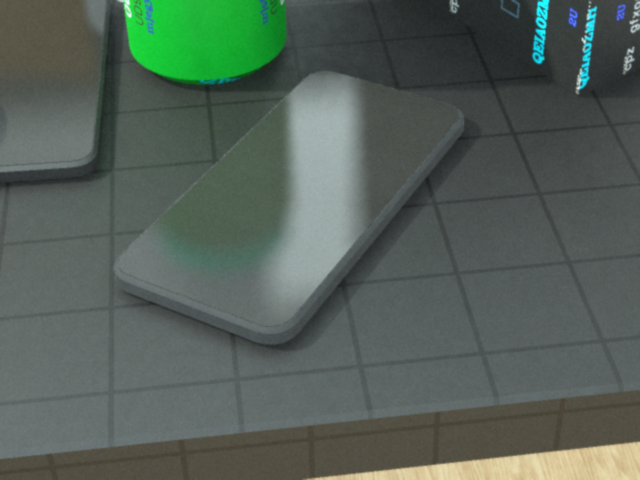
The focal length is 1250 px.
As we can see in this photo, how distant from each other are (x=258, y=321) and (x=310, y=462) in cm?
5.0

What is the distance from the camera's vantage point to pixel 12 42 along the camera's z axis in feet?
1.855

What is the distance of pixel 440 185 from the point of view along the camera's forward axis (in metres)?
0.490

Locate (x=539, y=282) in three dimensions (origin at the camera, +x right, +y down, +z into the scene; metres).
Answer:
(0.078, 0.015, 0.445)

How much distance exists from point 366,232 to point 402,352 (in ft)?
0.183

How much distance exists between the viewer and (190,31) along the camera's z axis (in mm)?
527

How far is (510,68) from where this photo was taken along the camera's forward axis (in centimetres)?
55.5

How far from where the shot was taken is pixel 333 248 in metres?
0.449

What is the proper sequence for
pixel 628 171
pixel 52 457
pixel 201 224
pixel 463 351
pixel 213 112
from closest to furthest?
pixel 52 457 < pixel 463 351 < pixel 201 224 < pixel 628 171 < pixel 213 112

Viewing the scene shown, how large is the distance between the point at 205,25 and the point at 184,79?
29 millimetres

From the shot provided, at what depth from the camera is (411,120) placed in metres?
0.511

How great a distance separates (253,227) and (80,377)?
3.43 inches

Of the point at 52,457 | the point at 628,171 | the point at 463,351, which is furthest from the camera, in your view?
the point at 628,171

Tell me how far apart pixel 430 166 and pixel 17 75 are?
0.613 feet

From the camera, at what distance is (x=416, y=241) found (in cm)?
46.4

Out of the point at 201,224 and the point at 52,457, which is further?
the point at 201,224

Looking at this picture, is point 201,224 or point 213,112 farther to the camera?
point 213,112

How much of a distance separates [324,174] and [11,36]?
179mm

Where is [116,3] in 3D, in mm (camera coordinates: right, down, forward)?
(-99, -115, 608)

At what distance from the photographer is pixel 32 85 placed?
1.763 ft

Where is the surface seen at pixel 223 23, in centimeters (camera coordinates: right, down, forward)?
(-4.1, -9.1, 52.6)

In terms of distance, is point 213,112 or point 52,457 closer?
point 52,457

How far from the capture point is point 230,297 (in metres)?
0.430
